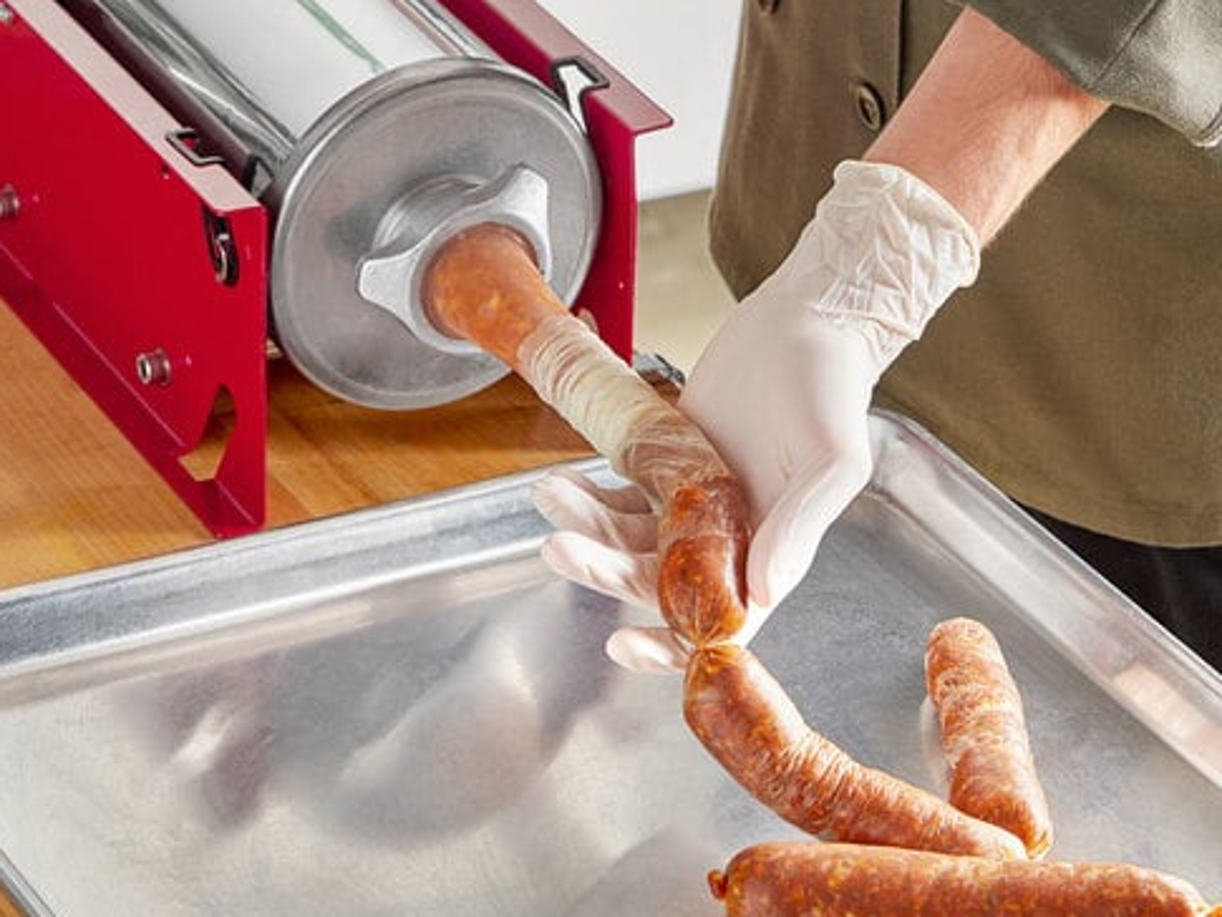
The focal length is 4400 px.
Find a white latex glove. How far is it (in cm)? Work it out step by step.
Position in the image: (782, 394)
Opposite edges: (611, 651), (933, 192)
Size in pixels = sqrt((933 - 611)**2 + (651 - 192)**2) = 561 px
Actual size ~ 20.9 cm
Depth = focal length * actual size / size in pixels = 4400 * 20.9 / 561 = 163.9 cm
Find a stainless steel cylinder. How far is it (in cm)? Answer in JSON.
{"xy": [303, 84], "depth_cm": 175.9}
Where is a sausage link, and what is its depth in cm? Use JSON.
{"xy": [956, 905], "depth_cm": 152.2}
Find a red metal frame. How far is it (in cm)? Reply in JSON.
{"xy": [112, 149], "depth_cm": 179.2}
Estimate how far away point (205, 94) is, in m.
1.79
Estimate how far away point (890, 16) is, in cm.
196.0
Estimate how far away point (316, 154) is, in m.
1.74
